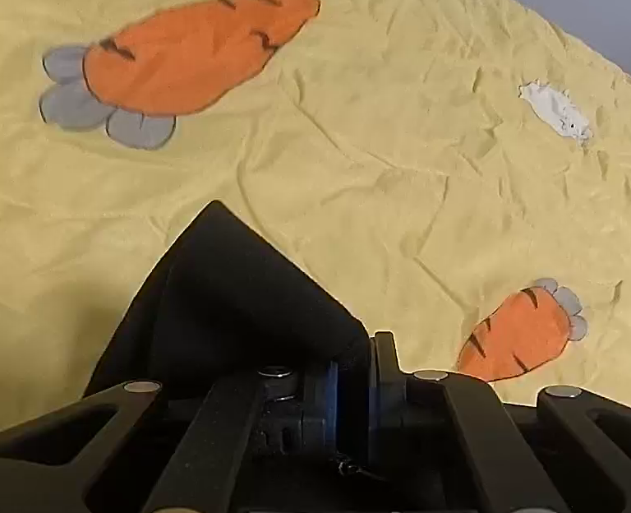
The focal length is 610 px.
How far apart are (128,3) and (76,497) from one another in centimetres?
37.1

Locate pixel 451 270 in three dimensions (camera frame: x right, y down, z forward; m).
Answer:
(0.074, 0.008, 0.330)

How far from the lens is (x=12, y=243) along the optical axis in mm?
253

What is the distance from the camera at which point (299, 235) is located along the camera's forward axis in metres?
0.31

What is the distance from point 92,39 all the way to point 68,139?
0.08m

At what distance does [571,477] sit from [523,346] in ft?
0.82

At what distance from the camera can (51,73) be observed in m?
0.31

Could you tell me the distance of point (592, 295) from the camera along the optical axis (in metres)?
0.36

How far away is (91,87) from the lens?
0.32 meters

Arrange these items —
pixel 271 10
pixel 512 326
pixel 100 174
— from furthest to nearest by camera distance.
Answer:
pixel 271 10
pixel 512 326
pixel 100 174

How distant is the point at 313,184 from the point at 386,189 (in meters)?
0.04

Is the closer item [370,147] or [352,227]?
[352,227]

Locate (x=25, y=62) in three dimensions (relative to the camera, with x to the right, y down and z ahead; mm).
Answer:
(-168, -106, 311)

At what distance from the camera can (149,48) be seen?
35.1cm

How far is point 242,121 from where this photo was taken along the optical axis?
1.116ft

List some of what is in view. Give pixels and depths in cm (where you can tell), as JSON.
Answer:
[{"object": "yellow carrot-print bedsheet", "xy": [383, 110], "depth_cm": 39.0}, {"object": "pants", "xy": [234, 299]}]

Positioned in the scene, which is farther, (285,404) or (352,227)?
(352,227)

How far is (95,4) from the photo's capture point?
0.36m
